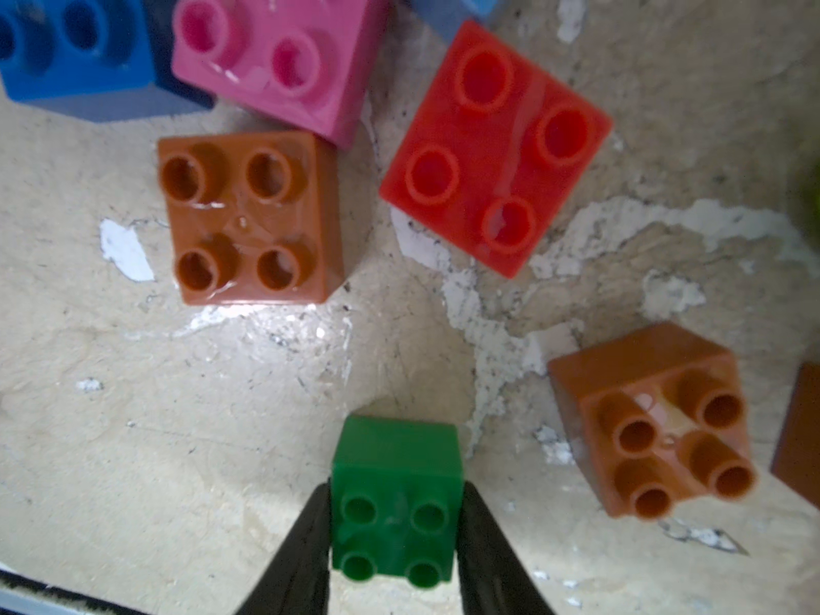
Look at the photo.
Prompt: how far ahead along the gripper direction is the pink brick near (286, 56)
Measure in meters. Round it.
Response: ~0.01 meters

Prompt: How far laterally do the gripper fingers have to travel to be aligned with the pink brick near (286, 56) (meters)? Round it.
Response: left by 0.02 meters

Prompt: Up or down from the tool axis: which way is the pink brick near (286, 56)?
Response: up

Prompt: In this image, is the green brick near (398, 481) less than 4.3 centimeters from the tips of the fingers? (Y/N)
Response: Y

